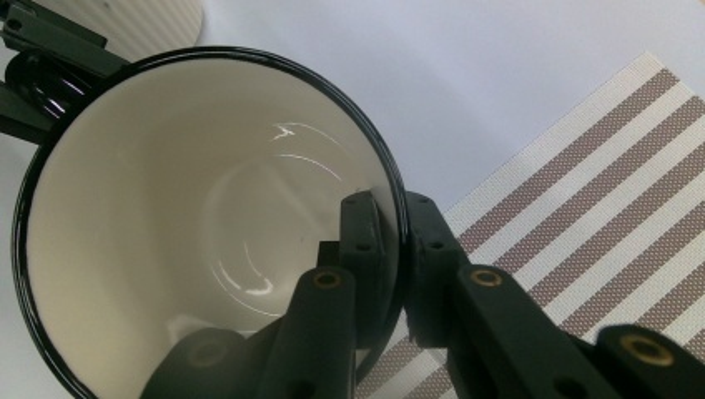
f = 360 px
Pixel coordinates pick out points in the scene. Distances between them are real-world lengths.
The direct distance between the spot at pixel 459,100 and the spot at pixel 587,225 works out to 0.10 m.
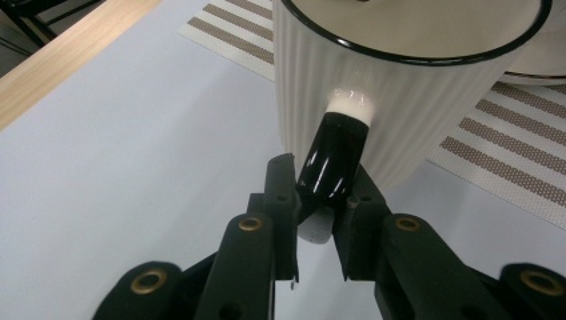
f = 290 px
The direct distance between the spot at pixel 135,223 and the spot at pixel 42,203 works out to 0.08 m.
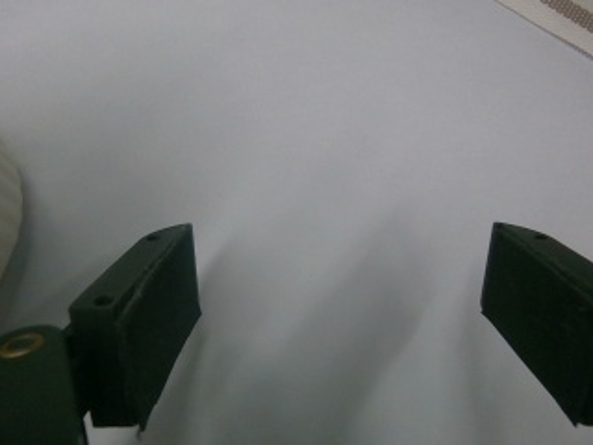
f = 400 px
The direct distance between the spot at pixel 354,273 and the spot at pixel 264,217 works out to 0.03 m.
